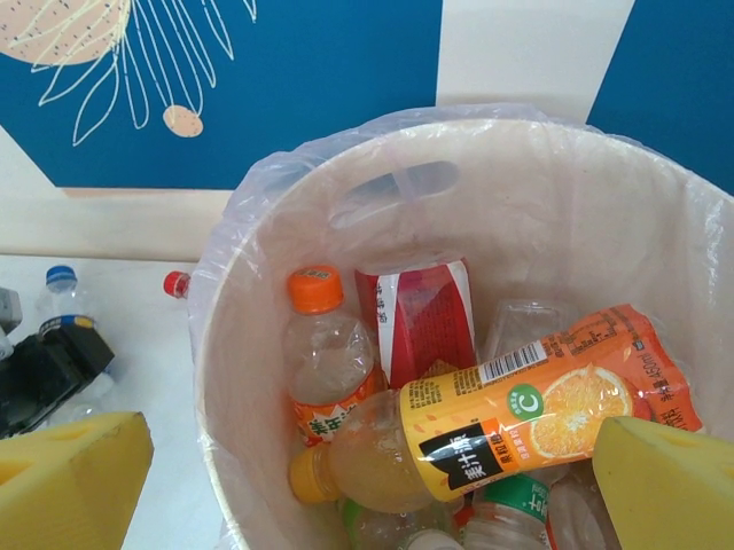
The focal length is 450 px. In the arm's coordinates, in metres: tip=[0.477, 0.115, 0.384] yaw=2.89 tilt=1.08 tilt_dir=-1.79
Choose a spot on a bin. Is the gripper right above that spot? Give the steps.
Bin: pixel (559, 211)
Spot straight below the gripper: (386, 531)
Gap right in the picture ≈ 0.113 m
Gap up in the picture ≈ 0.174 m
Picture right, in the arm's axes = (cos(yaw), sin(yaw)) = (cos(2.89), sin(2.89)) = (-0.969, 0.249)
Picture up, in the arm's axes = (-sin(yaw), cos(yaw)) = (-0.249, -0.969)
Move = gap right × picture right + gap up × picture up = 0.113 × (-0.969, 0.249) + 0.174 × (-0.249, -0.969) = (-0.153, -0.140) m
New position = tip + move = (0.477, 0.115) + (-0.153, -0.140) = (0.324, -0.025) m
Length of the move = √((-0.153)² + (-0.140)²) = 0.207 m
Lined up (within 0.02 m)? 0.207 ≥ 0.02, so no
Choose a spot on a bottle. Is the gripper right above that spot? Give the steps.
Bottle: pixel (329, 358)
Spot straight below the gripper: (386, 531)
Gap right in the picture ≈ -0.031 m
Gap up in the picture ≈ 0.086 m
Picture right, in the arm's axes = (cos(yaw), sin(yaw)) = (cos(2.89), sin(2.89)) = (-0.969, 0.249)
Picture up, in the arm's axes = (-sin(yaw), cos(yaw)) = (-0.249, -0.969)
Move = gap right × picture right + gap up × picture up = -0.031 × (-0.969, 0.249) + 0.086 × (-0.249, -0.969) = (0.009, -0.091) m
New position = tip + move = (0.477, 0.115) + (0.009, -0.091) = (0.486, 0.024) m
Length of the move = √(0.009² + (-0.091)²) = 0.091 m
Lined up (within 0.02 m)? 0.091 ≥ 0.02, so no
